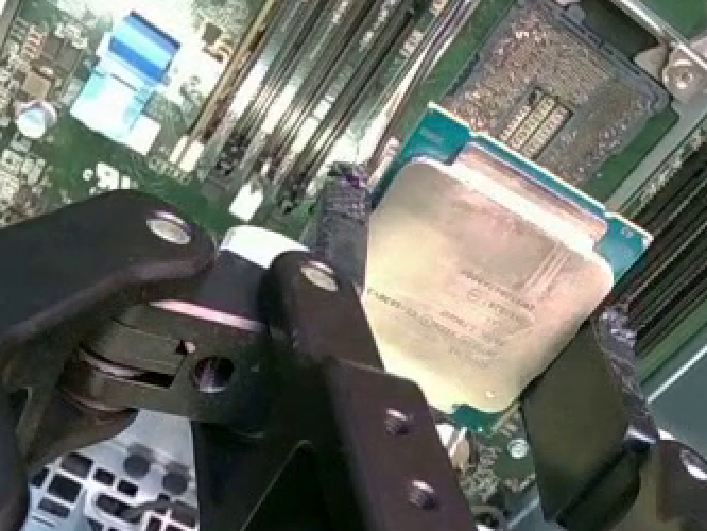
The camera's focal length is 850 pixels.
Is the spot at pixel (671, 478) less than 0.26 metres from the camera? Yes.
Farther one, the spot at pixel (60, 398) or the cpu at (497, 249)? The cpu at (497, 249).
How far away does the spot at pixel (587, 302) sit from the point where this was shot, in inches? About 5.7 inches.
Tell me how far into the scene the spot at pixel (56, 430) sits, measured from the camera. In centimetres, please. About 9.7 centimetres.
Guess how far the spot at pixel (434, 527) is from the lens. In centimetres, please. About 7.3 centimetres.
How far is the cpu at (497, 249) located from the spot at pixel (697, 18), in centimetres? About 12.7 centimetres.
